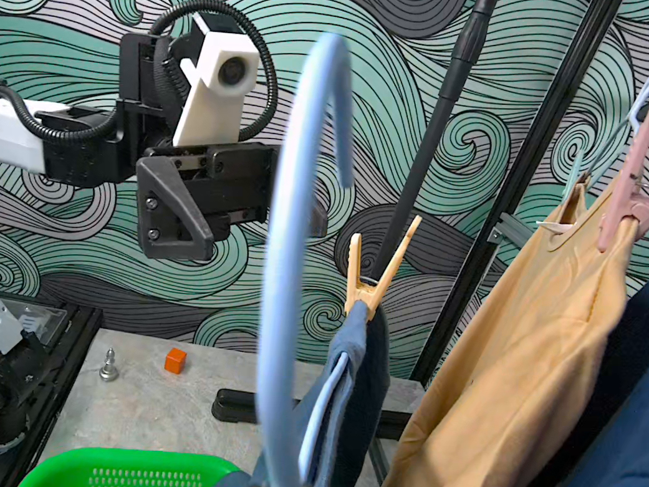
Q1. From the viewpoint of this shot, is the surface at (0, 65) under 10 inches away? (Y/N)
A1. N

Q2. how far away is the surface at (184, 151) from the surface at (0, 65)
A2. 20.8 inches

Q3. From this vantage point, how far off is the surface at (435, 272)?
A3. 35.2 inches

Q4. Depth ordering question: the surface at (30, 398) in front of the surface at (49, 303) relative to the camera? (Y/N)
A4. Y

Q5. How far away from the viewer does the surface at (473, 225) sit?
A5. 33.9 inches

